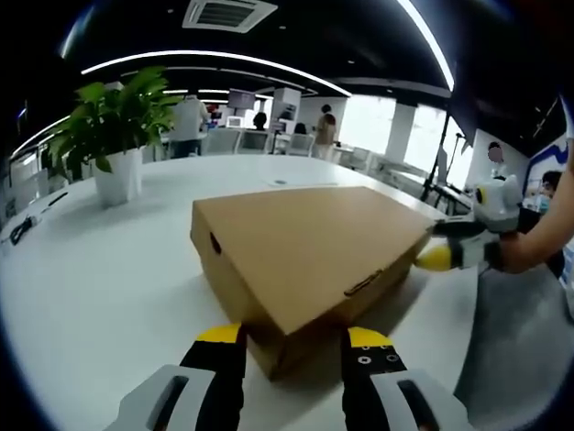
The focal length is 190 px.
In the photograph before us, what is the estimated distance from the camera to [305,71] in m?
3.831

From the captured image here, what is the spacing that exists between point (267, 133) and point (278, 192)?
2502 mm

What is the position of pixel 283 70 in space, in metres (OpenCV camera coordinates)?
(-0.131, -3.854, 4.055)

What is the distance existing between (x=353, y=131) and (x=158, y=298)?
5516 millimetres

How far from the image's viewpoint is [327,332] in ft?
0.310

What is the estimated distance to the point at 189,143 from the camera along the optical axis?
225.2 cm

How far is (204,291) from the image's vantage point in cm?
19.0

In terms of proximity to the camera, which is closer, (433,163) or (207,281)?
(207,281)

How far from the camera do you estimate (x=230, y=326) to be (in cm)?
9.4

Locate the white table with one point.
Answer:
(102,271)

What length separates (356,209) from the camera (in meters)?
0.205

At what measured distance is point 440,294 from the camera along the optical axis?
22.3 centimetres

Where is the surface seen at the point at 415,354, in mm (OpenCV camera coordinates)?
(139, 146, 133)

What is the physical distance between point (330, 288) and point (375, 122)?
5.296m

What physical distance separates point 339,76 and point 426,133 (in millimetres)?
2439

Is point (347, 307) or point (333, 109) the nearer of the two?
point (347, 307)

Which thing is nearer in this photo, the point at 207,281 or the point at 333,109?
the point at 207,281

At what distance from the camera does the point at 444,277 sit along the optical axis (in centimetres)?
26.7
